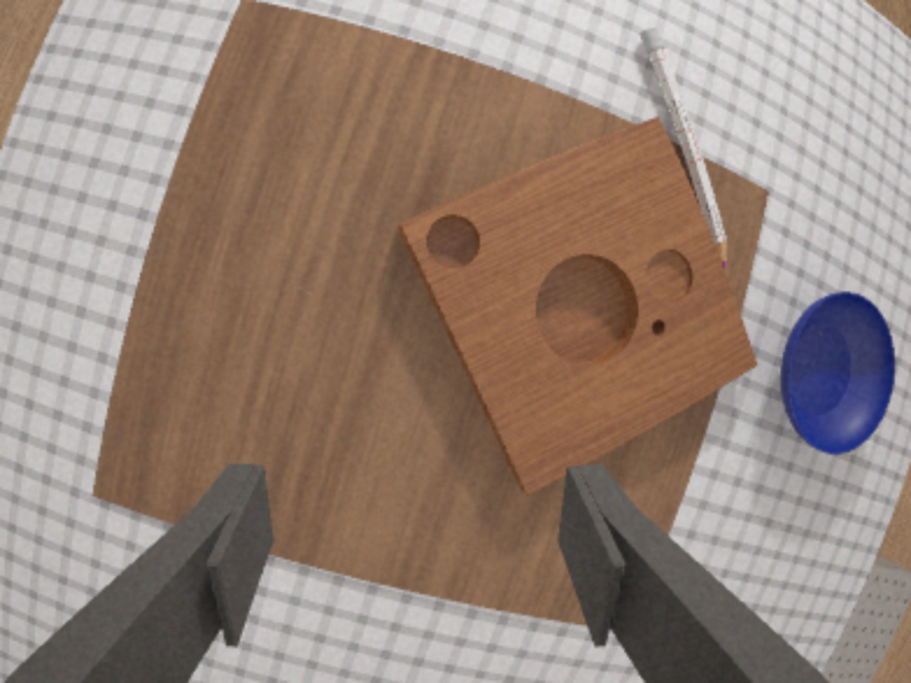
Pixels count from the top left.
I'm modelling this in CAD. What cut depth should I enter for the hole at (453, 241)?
1 cm
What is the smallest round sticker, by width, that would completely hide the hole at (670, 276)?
3 cm
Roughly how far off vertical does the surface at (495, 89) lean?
90 degrees
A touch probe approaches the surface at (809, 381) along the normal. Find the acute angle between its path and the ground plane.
90 degrees
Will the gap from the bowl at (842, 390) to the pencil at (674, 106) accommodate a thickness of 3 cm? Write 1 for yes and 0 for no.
1
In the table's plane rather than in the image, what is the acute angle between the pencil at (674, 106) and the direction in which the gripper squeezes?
72 degrees
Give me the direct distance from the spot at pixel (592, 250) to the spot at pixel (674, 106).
10 cm
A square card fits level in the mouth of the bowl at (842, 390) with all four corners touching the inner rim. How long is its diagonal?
9 cm
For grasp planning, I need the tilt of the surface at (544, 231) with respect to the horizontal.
0 degrees
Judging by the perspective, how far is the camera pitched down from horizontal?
81 degrees
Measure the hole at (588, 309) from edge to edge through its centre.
5 cm
